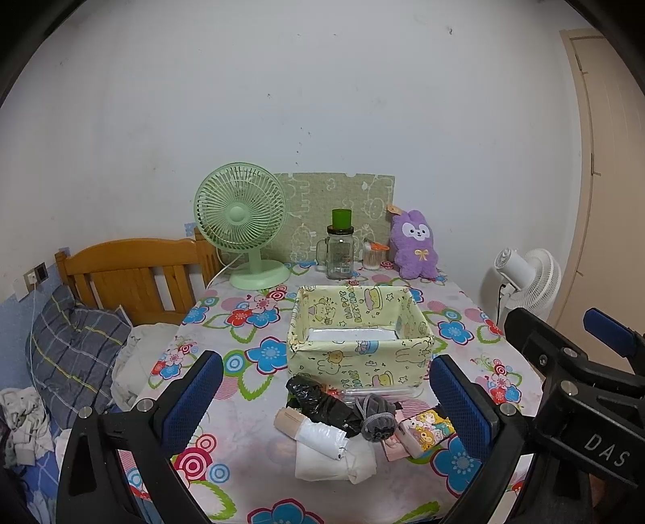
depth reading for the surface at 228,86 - 535 millimetres
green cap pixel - 341,219
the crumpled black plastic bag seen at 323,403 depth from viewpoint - 267 millimetres
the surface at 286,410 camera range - 260 millimetres
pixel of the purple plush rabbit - 415,246
